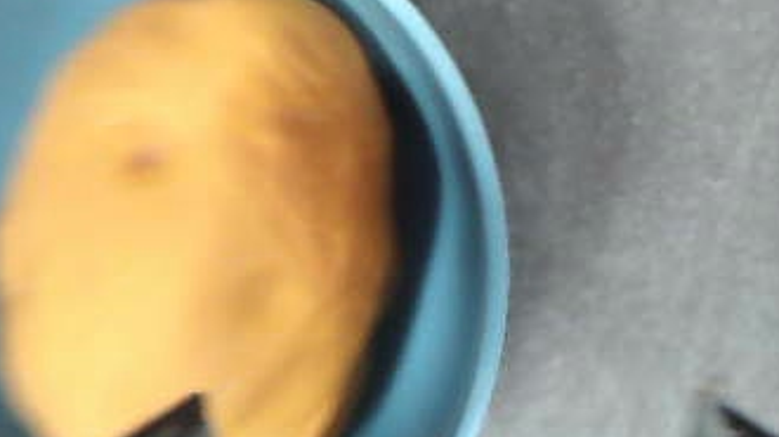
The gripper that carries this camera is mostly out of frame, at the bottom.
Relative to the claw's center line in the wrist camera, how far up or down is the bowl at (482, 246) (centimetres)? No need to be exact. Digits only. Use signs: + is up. 1
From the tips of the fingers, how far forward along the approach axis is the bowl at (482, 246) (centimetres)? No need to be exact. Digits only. 3
